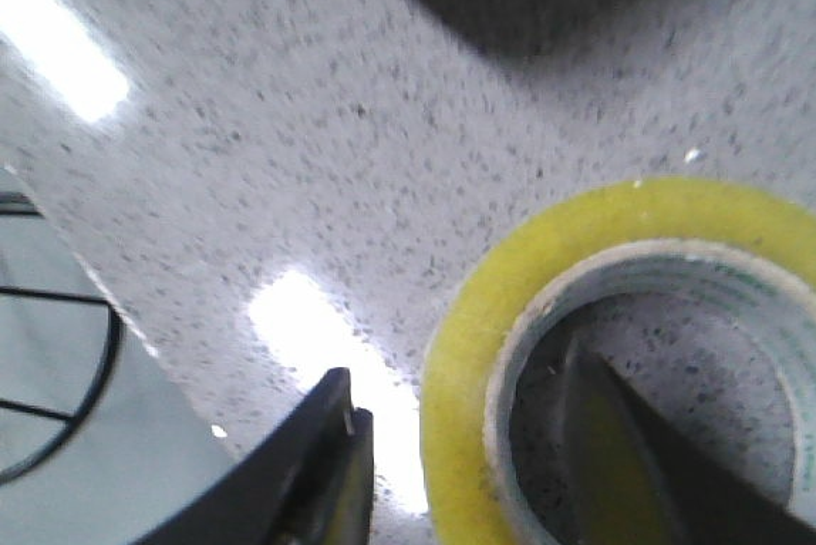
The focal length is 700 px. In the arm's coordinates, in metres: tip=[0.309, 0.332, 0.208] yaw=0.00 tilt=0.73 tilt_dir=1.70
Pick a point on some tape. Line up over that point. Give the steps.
Tape: pixel (725, 244)
Where the gripper would land: (486, 429)
Gap right in the image: about 0.053 m
Gap up in the image: about 0.038 m
Image right, in the arm's axes = (cos(yaw), sin(yaw)) = (cos(0.00), sin(0.00)) = (1.000, 0.000)
Image up, in the arm's axes = (-sin(yaw), cos(yaw)) = (0.000, 1.000)
Move = gap right * image right + gap up * image up = 0.053 * (1.000, 0.000) + 0.038 * (0.000, 1.000) = (0.053, 0.038) m
Target = tip + move = (0.309, 0.332) + (0.053, 0.038) = (0.362, 0.370) m
Length of the move = sqrt(0.053^2 + 0.038^2) = 0.065 m
Lined up to begin with (within 0.02 m)? 0.065 >= 0.02, so no
